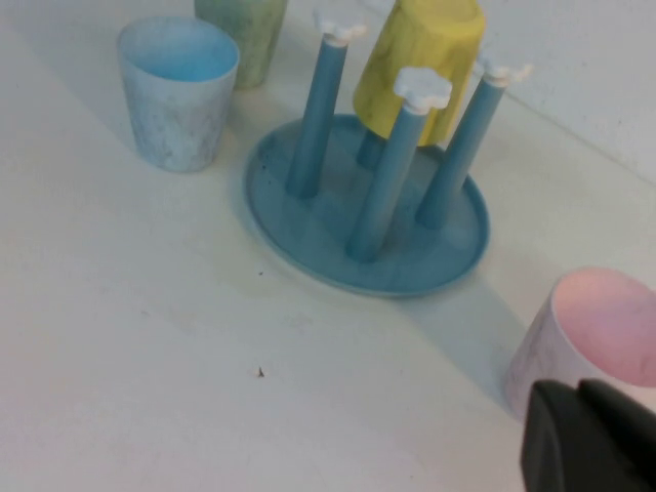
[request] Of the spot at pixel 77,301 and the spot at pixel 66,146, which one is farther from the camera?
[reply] The spot at pixel 66,146
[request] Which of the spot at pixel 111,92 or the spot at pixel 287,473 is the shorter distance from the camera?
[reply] The spot at pixel 287,473
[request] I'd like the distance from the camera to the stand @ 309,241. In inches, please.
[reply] 17.1 in
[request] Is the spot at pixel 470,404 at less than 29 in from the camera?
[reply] Yes
